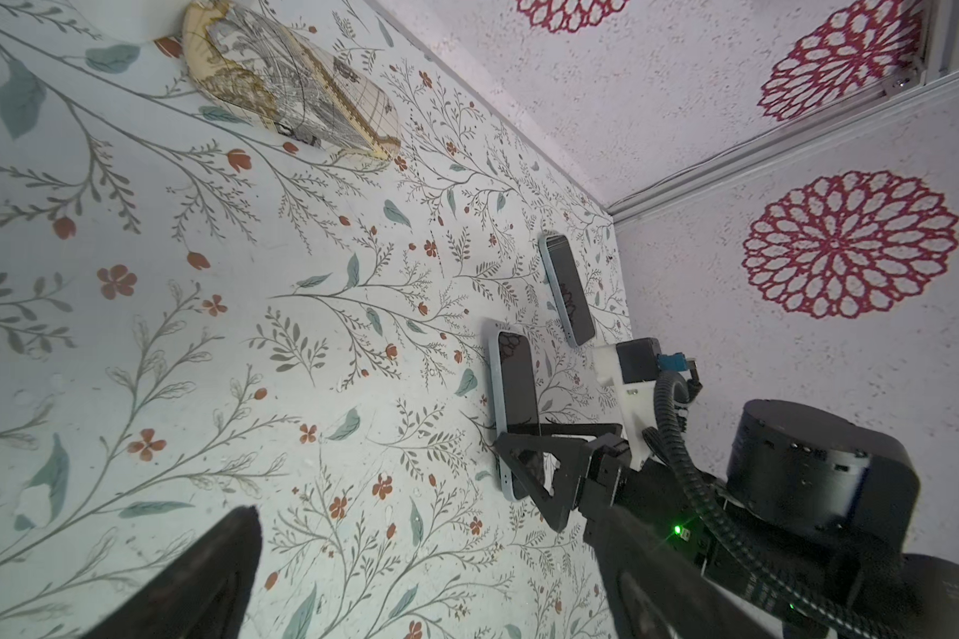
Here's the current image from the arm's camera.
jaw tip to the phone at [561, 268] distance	45 cm.
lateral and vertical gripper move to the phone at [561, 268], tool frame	Right: 17 cm / down: 7 cm.
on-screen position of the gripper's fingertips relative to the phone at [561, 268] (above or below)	Below.
